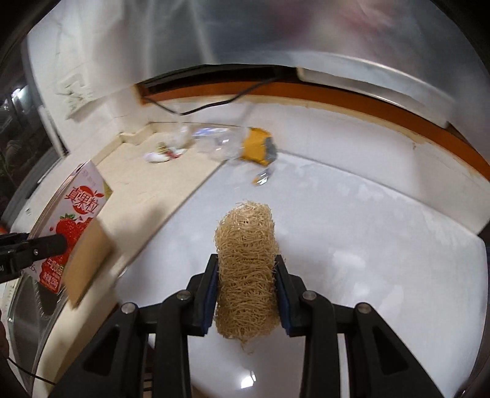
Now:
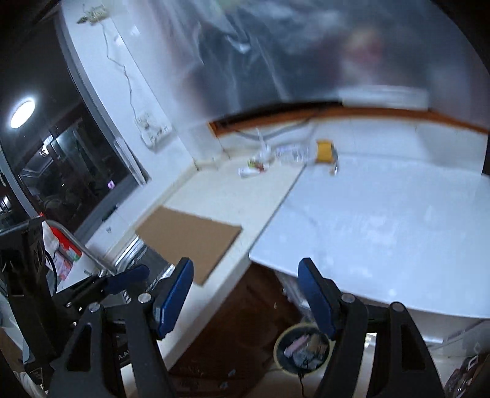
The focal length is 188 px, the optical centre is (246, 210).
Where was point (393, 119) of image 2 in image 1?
[380, 122]
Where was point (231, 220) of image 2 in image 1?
[111, 227]
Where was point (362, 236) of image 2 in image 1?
hidden
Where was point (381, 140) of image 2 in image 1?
[350, 147]
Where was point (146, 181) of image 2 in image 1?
[65, 155]
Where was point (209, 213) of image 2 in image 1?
[102, 209]
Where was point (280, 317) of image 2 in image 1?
hidden
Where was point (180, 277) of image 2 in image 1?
on the gripper
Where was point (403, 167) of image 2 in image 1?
[373, 197]
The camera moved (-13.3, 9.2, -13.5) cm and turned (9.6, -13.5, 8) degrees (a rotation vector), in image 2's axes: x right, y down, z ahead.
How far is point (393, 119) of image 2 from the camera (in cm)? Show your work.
In image 1: (380, 122)
Lens distortion: too large to triangulate
Estimated depth ~ 30.5 cm
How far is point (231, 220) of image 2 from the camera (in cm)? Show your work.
In image 1: (111, 227)
Lens distortion: too large to triangulate
Estimated depth ~ 47.2 cm
